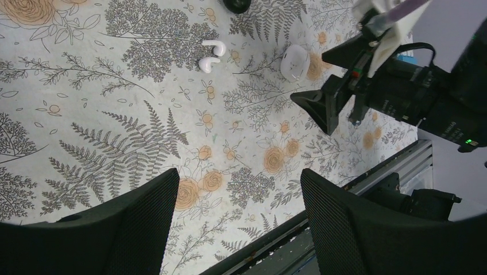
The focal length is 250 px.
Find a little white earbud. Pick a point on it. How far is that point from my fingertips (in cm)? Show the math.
Where the fingertips would meet: at (241, 171), depth ≈ 14.9 cm
Little white earbud: at (220, 48), depth ≈ 30.5 cm
Forward = object depth - fingertip depth = 30.5 - 14.9 = 15.6 cm
Right of the fingertips ≈ -2.7 cm
Down from the fingertips ≈ -13.2 cm
Straight-line distance = sqrt(forward^2 + right^2 + down^2) = sqrt(15.6^2 + (-2.7)^2 + (-13.2)^2) = 20.6 cm
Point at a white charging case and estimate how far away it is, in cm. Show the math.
Pixel: (294, 63)
Edge pixels: (289, 81), (301, 46)
Size in pixels = sqrt((301 - 289)^2 + (81 - 46)^2) = 37 px
True size ≈ 6.1 cm
Distance = focal length * true size / size in pixels = 250 * 6.1 / 37 = 41.2 cm
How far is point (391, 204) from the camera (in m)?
0.49
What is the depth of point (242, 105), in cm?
34.3
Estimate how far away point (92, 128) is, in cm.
24.7
